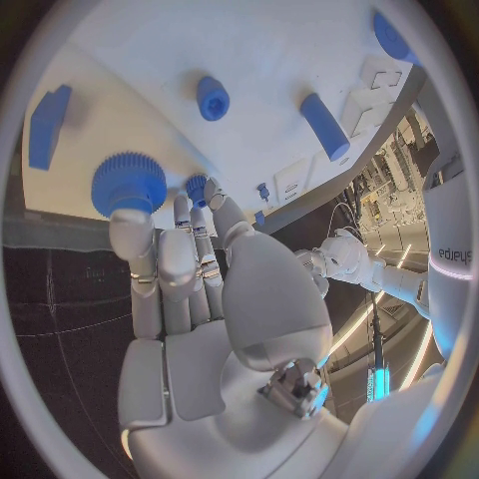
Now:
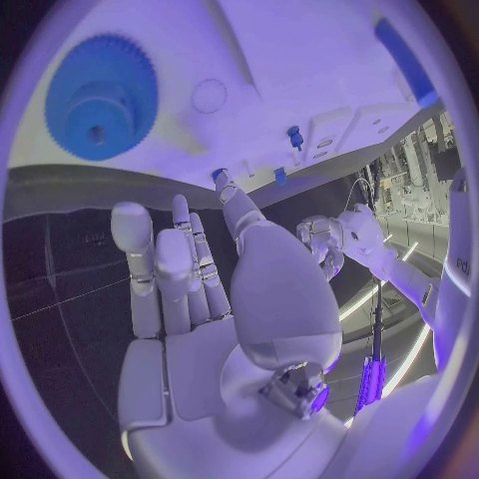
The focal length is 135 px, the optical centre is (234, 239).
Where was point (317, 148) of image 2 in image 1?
[286, 192]
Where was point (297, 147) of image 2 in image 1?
[265, 198]
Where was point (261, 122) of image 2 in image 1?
[234, 187]
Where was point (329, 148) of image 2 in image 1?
[297, 189]
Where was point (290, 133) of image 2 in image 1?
[259, 188]
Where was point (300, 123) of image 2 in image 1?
[266, 179]
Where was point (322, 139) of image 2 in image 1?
[288, 186]
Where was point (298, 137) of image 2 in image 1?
[265, 191]
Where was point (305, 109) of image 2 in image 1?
[266, 171]
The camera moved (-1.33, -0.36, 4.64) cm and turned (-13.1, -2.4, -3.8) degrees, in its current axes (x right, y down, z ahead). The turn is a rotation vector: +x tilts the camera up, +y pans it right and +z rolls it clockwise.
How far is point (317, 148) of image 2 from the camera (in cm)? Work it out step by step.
In image 1: (286, 192)
Lens distortion: too large to triangulate
Estimated depth ≈ 16.0 cm
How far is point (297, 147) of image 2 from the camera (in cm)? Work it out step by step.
In image 1: (265, 198)
Lens distortion: too large to triangulate
Estimated depth ≈ 12.6 cm
